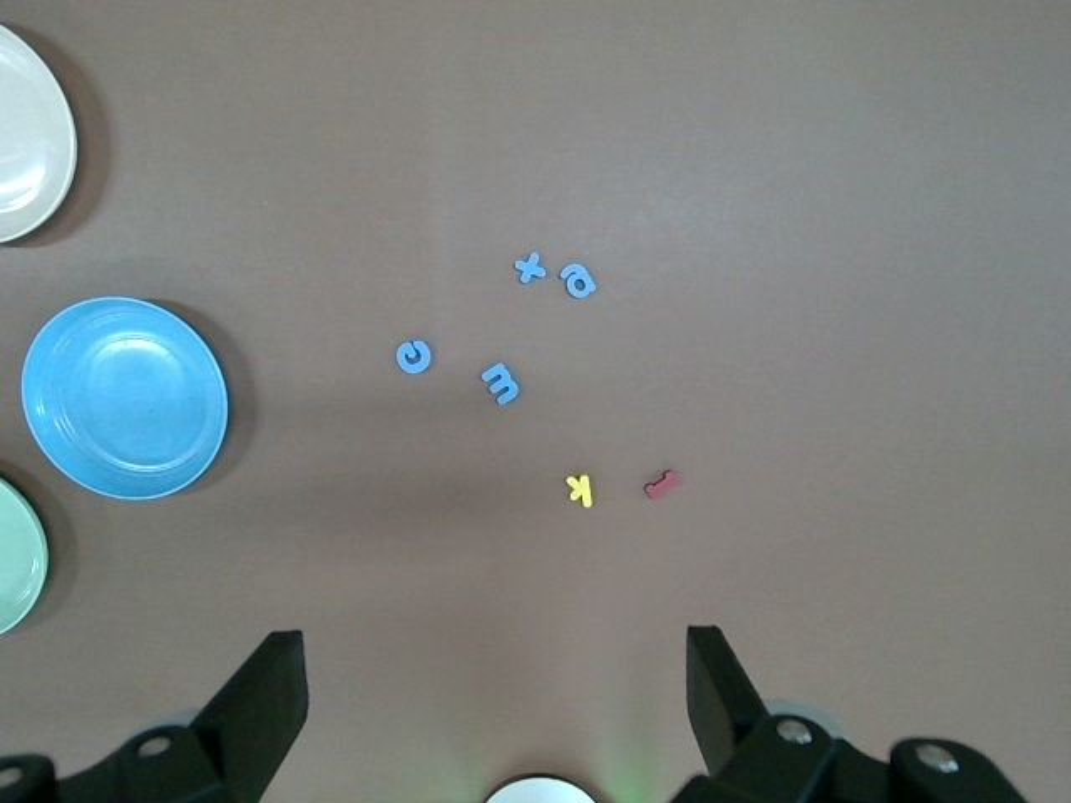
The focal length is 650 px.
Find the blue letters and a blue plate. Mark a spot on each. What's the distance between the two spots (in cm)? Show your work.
Blue letters: at (501, 383), depth ~ 63.3 cm
Blue plate: at (126, 397), depth ~ 63.5 cm
Offset across the image ~ 37.1 cm
Depth offset = 63.5 - 63.3 = 0.2 cm
Straight-line distance = sqrt(offset across the image**2 + depth offset**2) = sqrt(37.1**2 + 0.2**2) = 37.1 cm
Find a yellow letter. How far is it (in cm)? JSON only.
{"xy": [578, 491], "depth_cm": 65.0}
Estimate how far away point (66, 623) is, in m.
0.691
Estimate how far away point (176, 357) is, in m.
0.627
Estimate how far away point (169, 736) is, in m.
0.105
